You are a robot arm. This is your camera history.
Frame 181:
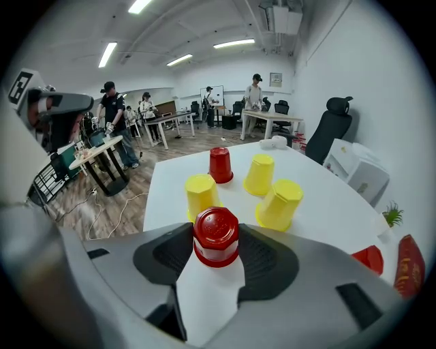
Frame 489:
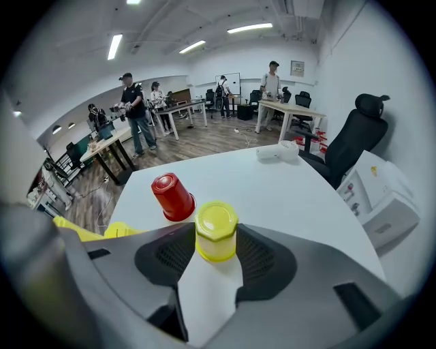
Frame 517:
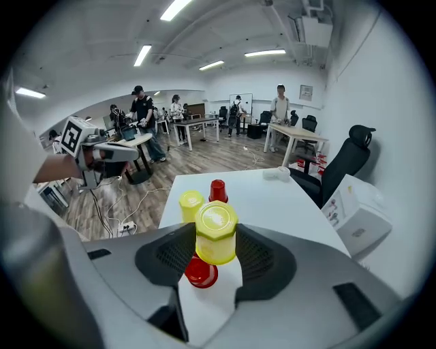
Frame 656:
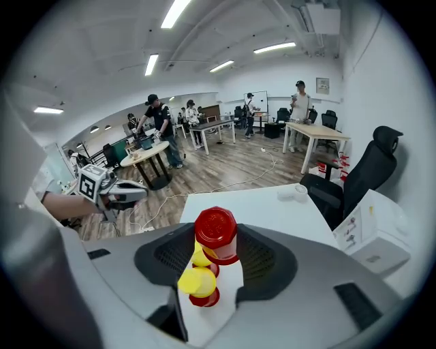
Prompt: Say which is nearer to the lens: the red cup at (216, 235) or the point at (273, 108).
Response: the red cup at (216, 235)

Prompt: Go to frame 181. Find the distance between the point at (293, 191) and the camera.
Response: 0.4 feet

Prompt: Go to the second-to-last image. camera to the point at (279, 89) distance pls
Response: 5.8 feet

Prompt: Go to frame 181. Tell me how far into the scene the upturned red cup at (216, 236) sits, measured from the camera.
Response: 0.3 feet

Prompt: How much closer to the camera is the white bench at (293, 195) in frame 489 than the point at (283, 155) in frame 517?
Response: 7.4 feet

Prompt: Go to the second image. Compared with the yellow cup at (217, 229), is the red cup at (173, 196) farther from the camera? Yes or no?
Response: yes

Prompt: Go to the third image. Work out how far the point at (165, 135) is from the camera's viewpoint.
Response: 15.0 feet

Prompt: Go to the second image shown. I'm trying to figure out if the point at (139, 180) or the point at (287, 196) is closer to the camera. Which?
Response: the point at (287, 196)

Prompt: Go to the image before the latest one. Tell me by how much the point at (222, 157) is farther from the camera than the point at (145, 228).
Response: 4.5 feet

